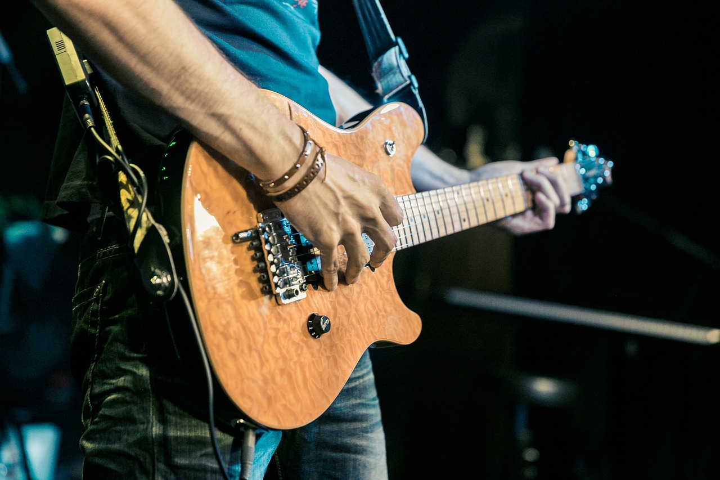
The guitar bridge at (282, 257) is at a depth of 62 cm.
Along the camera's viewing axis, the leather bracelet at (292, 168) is 59 cm out.
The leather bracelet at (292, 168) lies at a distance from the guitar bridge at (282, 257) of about 9 cm.
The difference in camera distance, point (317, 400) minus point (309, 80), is -12 cm.
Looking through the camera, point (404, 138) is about 82 cm away.
